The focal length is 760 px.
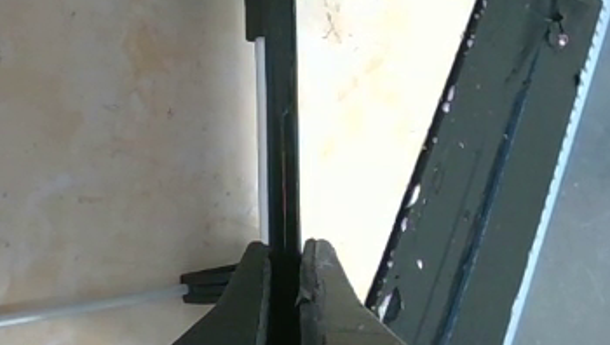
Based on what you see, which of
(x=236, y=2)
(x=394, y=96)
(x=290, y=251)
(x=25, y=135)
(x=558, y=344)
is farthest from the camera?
(x=558, y=344)

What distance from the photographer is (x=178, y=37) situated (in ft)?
1.081

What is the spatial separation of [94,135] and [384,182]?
0.567 feet

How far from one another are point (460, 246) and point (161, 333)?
0.206 m

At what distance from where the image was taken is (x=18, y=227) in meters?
0.286

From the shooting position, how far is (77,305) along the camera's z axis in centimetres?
30.1

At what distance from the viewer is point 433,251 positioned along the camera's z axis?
443mm

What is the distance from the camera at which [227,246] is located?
34.9 centimetres

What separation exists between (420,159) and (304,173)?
0.090 meters

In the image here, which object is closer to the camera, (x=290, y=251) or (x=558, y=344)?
(x=290, y=251)

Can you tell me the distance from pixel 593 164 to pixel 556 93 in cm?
6.9

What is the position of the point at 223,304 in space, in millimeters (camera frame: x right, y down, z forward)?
(-12, 19, 108)

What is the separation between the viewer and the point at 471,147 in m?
0.464

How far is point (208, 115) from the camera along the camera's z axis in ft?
1.117

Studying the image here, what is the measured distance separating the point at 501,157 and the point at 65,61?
29.0 cm

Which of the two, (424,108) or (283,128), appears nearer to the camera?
(283,128)

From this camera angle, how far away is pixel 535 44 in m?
0.505

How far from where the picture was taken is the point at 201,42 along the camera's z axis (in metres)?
0.337

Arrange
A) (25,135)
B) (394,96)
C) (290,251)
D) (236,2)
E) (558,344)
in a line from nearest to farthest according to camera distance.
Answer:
(290,251)
(25,135)
(236,2)
(394,96)
(558,344)

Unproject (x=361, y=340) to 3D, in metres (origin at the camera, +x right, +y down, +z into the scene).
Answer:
(0.007, 0.021, 0.094)

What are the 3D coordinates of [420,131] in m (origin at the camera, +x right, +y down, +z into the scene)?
(0.066, -0.024, 0.436)

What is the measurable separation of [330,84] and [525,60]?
172mm

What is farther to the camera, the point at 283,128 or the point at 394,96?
the point at 394,96
